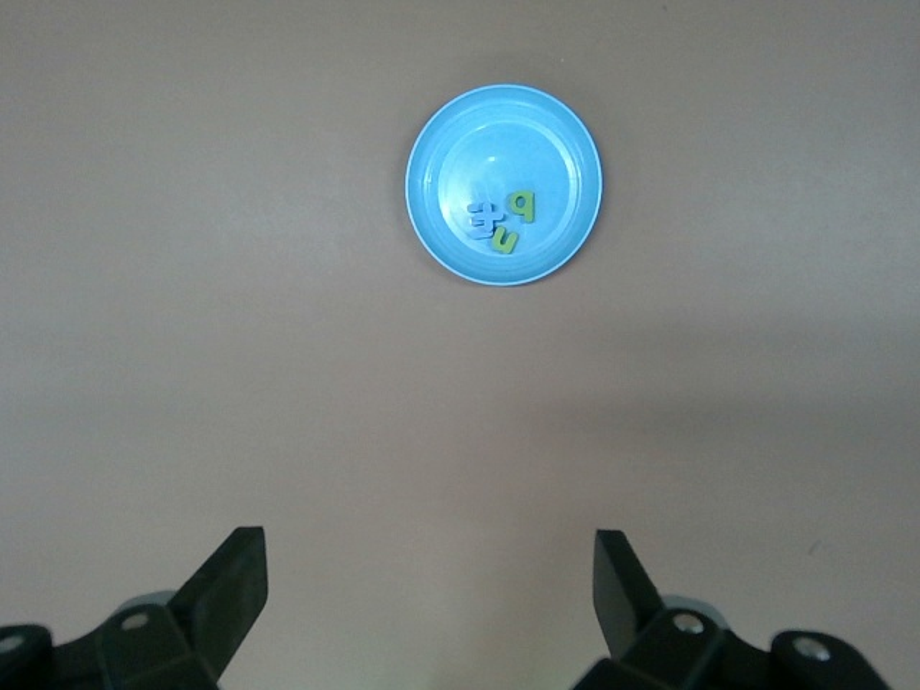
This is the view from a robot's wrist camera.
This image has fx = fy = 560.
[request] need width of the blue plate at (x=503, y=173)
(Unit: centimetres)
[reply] 19.9 cm
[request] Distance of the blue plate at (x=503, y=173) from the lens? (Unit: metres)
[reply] 0.581 m
